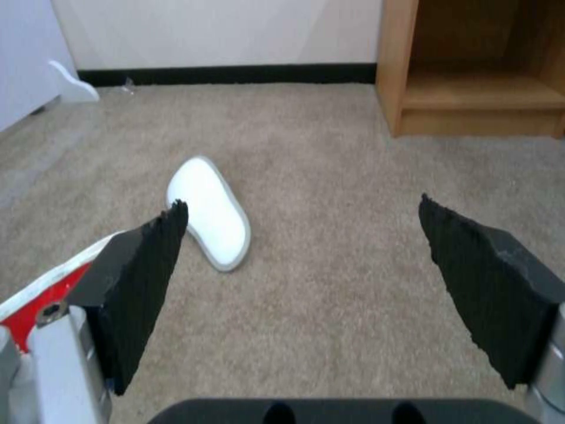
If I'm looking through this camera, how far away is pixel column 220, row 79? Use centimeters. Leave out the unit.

105.6

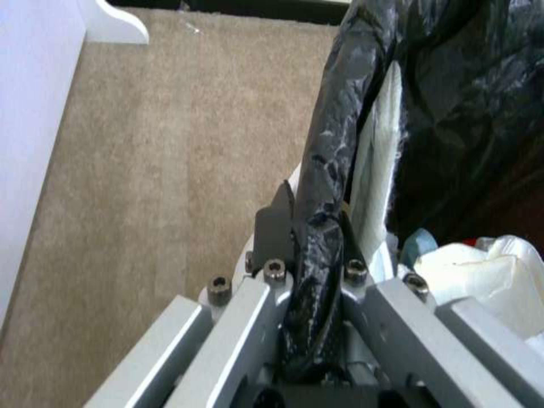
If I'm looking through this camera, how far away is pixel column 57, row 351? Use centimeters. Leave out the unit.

39.2

